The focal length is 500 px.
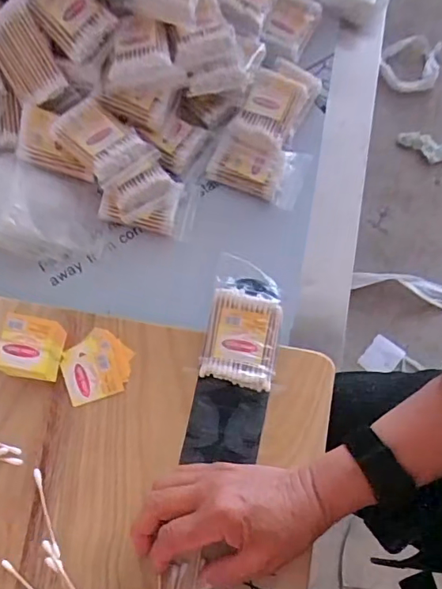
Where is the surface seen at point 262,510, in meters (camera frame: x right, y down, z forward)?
(0.028, 0.143, 0.308)

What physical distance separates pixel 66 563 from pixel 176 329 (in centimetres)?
20.7

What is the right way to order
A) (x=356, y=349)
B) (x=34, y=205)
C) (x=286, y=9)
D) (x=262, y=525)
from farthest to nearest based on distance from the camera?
(x=356, y=349), (x=286, y=9), (x=34, y=205), (x=262, y=525)

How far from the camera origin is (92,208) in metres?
0.551

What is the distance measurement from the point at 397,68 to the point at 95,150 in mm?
982

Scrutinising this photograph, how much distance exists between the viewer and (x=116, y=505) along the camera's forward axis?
36.3 cm

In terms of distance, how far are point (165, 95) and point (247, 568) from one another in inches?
17.76

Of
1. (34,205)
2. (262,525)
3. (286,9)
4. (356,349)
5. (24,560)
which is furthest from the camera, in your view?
(356,349)

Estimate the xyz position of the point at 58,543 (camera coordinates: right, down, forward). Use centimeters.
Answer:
(-12.3, 18.6, 34.2)

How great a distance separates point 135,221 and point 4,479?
277 millimetres

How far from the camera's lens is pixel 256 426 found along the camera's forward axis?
15.59 inches

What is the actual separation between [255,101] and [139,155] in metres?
0.132

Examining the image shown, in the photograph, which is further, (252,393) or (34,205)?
(34,205)

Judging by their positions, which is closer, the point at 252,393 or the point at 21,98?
the point at 252,393

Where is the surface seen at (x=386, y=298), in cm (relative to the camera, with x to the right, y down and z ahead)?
(32.7, 2.3, 103.9)

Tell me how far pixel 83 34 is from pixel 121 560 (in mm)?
477

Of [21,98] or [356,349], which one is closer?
[21,98]

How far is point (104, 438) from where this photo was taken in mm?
385

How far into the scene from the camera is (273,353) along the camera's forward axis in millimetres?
417

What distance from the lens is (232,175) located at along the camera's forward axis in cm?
55.8

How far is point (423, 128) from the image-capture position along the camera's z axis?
3.987ft

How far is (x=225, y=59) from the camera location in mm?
568

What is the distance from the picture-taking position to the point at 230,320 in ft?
1.390
